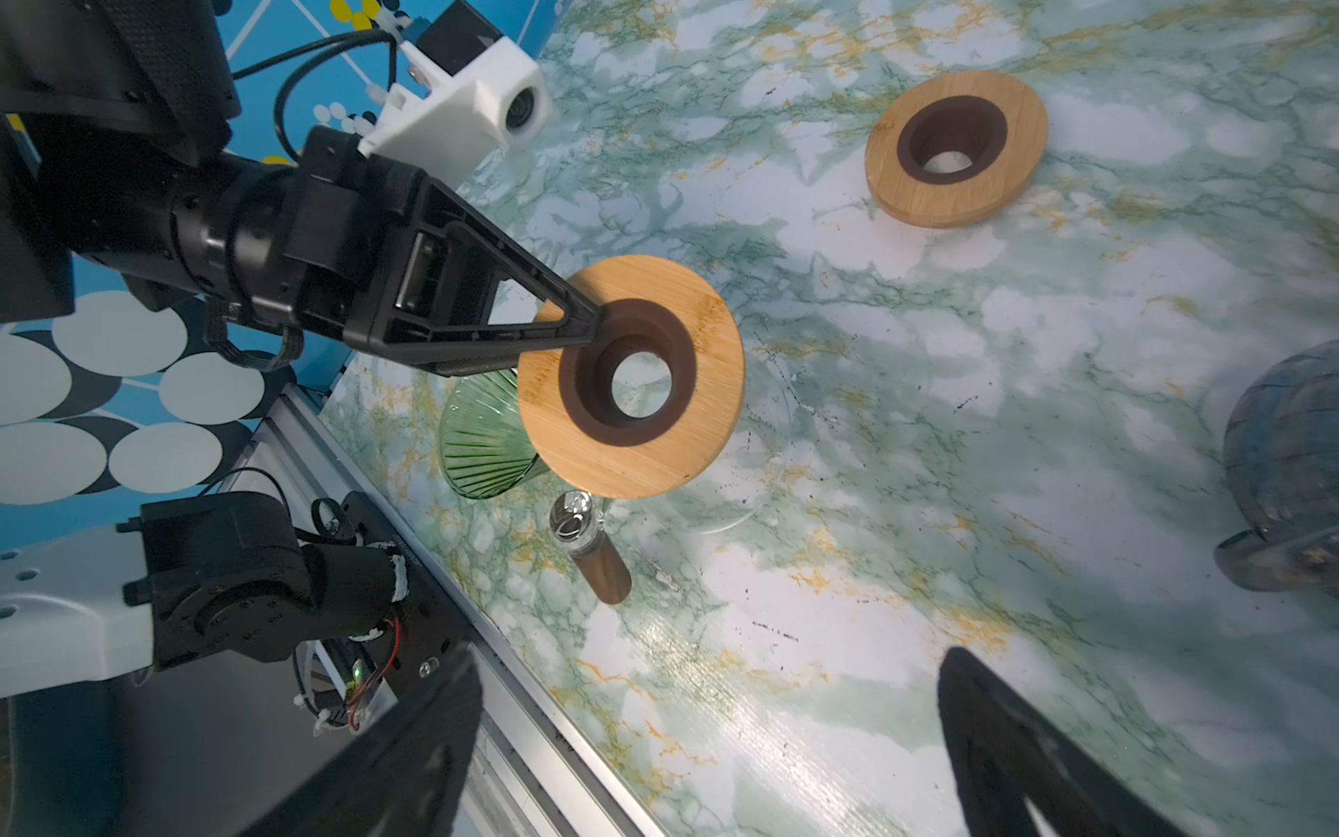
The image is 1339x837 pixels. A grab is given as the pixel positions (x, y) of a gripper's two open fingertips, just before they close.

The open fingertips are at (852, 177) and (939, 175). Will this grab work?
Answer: Yes

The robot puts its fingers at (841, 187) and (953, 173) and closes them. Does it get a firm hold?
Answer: Yes

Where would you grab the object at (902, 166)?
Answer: [[945, 168], [1062, 157]]

